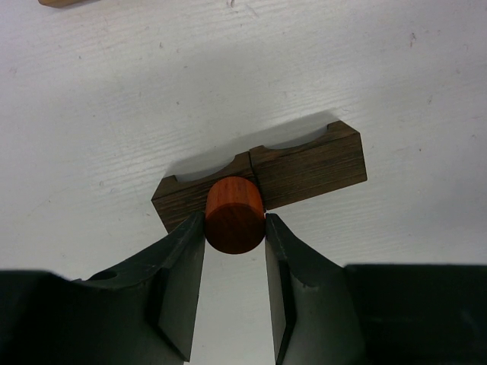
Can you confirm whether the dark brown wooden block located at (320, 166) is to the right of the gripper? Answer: Yep.
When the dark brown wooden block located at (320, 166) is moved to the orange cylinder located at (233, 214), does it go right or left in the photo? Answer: Left.
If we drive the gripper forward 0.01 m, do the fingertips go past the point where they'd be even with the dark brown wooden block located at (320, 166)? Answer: Nope.
